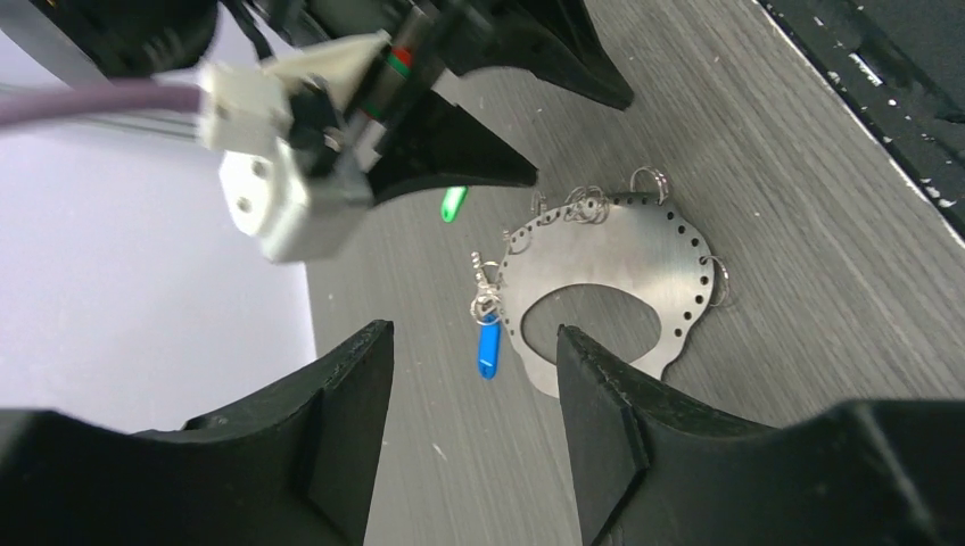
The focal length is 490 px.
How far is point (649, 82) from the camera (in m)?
0.257
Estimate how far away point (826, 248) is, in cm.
18.6
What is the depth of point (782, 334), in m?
0.198
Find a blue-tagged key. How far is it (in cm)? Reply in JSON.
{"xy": [491, 332], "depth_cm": 36.8}
